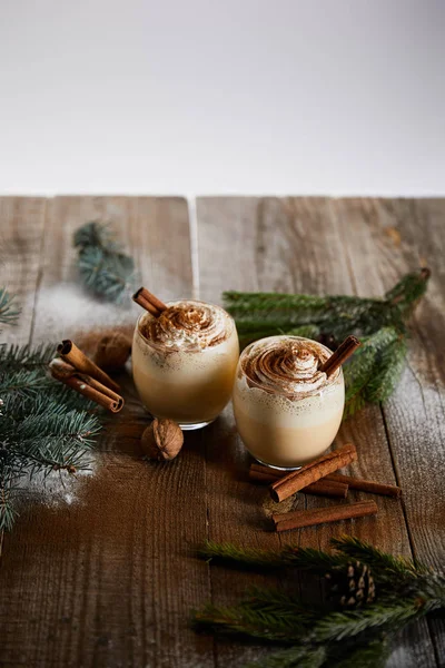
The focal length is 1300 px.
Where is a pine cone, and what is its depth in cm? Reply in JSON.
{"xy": [352, 586], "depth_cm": 89.5}
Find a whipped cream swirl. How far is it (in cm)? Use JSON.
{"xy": [286, 366], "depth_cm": 99.0}
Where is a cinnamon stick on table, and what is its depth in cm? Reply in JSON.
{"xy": [323, 514], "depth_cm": 98.6}
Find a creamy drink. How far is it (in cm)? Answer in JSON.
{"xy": [287, 401], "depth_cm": 98.3}
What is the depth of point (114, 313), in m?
1.226
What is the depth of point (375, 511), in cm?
99.5
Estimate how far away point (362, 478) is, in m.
1.033
